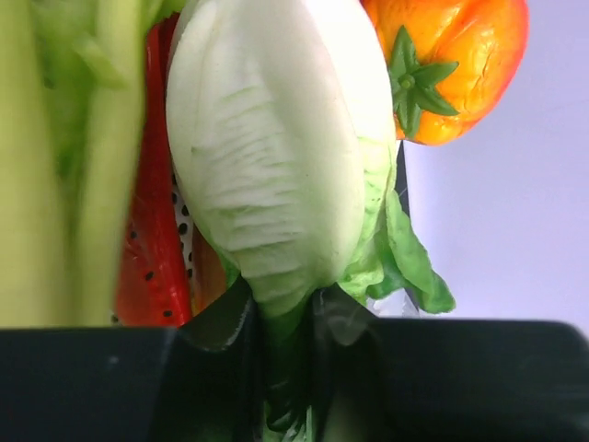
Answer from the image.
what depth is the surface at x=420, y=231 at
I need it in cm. About 47.7 cm.
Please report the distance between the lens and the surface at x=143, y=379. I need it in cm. About 3.1 cm.
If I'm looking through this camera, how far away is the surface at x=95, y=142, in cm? About 9.7 cm.
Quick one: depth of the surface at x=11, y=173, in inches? About 3.2 in.
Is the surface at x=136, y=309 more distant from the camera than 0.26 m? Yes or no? No.
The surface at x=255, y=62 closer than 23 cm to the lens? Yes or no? Yes.
